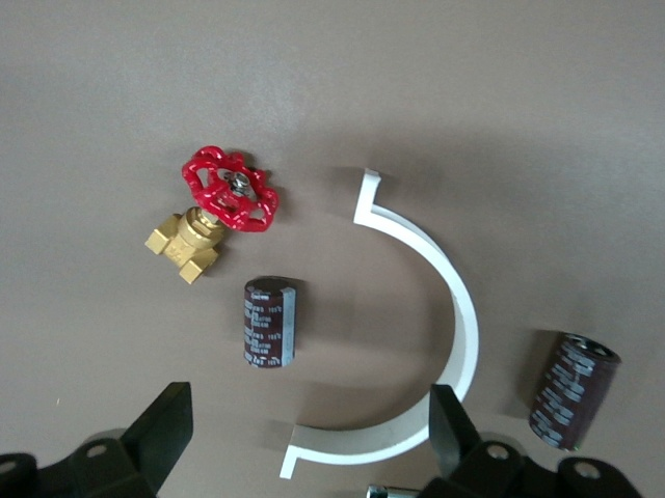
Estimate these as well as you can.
**Camera-frame coordinates of the white curved bracket (x right, y down, z forward), in millimeters?**
[29, 118, 252]

**In millimeters, what is the displacement from the camera's optical center to the capacitor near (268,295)? Use the axes x right, y down, z forward.**
[-36, 22, 217]

**quick one: x, y, z of the brass valve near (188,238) from the camera in millimeters? axes x right, y down, z forward.**
[-78, -8, 212]

